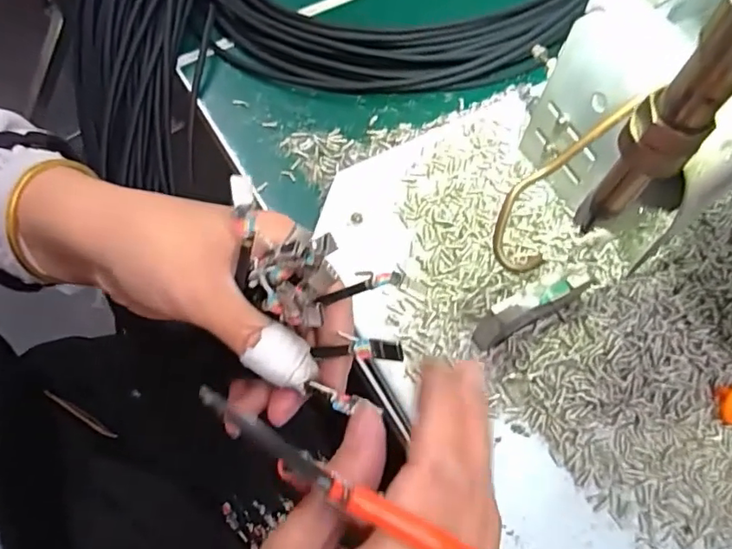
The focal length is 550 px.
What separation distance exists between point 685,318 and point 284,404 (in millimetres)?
202

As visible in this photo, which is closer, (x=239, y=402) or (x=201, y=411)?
(x=239, y=402)

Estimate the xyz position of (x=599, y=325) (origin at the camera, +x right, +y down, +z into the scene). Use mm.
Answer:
(112, 25, 262)

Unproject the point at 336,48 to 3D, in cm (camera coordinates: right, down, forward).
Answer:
(-1.7, -13.4, 34.6)

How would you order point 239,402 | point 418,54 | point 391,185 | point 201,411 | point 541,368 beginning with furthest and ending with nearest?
point 201,411 → point 418,54 → point 391,185 → point 541,368 → point 239,402

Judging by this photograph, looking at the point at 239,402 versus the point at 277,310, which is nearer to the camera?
the point at 277,310

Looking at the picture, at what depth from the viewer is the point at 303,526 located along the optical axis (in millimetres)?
163

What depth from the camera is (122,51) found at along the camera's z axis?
1.138 feet

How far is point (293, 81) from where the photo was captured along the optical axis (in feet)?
1.152

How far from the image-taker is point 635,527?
235 millimetres

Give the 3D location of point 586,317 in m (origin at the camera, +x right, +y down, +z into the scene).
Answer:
(0.106, 0.021, 0.264)

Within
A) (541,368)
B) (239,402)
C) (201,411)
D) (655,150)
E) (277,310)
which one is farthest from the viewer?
(201,411)

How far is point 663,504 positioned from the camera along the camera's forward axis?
23.9cm

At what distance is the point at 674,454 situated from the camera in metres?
0.249

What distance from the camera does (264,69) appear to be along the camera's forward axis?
0.354 metres

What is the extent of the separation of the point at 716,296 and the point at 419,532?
0.753 feet

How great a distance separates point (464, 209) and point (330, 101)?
113mm

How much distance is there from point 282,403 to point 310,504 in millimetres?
61

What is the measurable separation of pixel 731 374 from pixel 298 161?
253 millimetres

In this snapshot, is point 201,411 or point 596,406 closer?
point 596,406

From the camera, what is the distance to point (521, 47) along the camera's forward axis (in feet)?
1.194

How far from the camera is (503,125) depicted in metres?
0.328

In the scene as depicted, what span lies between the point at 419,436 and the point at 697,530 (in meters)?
0.170
